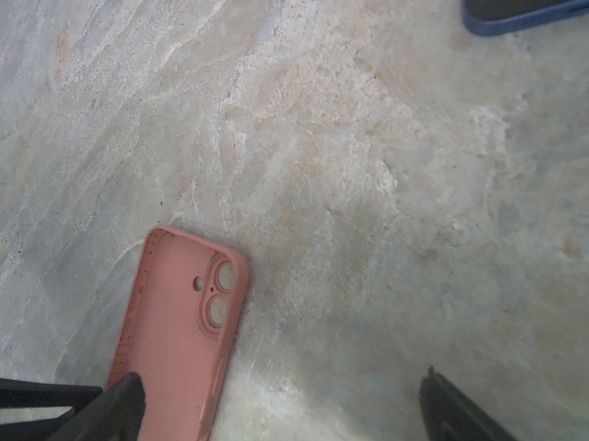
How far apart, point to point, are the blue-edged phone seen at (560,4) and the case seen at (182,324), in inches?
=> 8.2
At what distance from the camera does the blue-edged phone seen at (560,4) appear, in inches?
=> 4.1
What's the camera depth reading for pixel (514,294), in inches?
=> 4.1
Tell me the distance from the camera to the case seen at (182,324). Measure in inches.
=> 6.3
